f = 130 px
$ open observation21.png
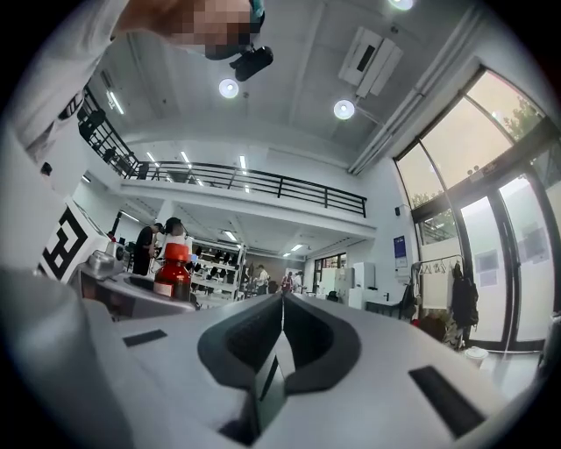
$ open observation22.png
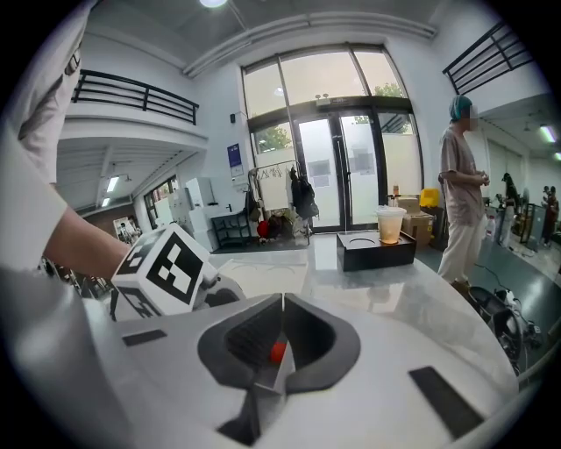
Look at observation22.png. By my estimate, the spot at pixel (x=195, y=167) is 2.77 m from the camera.
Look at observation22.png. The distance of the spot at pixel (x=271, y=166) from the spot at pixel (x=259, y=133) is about 0.89 m.
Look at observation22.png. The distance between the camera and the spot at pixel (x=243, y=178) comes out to 2.57 m.
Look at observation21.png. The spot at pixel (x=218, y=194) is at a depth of 2.80 m.
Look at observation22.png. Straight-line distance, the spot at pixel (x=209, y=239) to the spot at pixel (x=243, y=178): 1.53 m.
